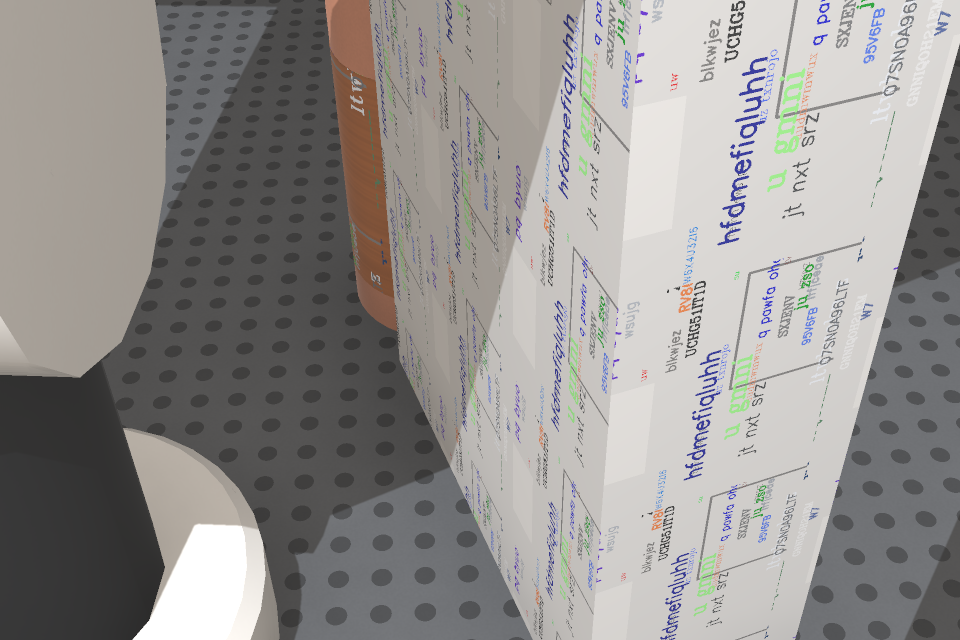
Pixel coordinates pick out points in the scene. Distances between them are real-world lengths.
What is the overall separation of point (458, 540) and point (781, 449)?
0.413 ft

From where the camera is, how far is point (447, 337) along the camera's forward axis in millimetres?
324

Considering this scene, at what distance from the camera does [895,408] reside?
380 mm

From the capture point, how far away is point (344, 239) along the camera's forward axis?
1.475ft

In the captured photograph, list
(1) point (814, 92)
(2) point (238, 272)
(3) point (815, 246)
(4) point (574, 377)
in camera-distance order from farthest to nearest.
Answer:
(2) point (238, 272) → (4) point (574, 377) → (3) point (815, 246) → (1) point (814, 92)

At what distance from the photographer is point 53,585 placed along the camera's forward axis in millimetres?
250

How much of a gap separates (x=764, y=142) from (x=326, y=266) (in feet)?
0.88

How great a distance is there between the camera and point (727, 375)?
0.22 m

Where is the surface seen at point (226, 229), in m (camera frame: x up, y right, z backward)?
(0.034, -0.096, -0.456)

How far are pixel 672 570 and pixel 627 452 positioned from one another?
4.6 centimetres

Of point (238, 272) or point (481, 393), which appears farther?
point (238, 272)

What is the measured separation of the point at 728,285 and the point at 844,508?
0.17 metres

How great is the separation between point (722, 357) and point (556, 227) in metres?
0.04

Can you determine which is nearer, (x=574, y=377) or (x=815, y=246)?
(x=815, y=246)

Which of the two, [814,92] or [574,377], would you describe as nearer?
[814,92]

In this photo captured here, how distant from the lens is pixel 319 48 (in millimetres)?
558

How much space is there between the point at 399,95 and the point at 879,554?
18.4 cm

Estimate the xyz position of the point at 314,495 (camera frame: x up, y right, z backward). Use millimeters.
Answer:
(-52, -49, -357)

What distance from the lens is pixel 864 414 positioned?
0.38m

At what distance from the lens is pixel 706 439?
0.763 feet

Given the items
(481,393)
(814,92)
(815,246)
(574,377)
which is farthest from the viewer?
(481,393)

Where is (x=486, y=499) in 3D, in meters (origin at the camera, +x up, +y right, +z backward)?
(-0.049, 0.002, -0.328)

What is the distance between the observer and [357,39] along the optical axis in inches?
13.40
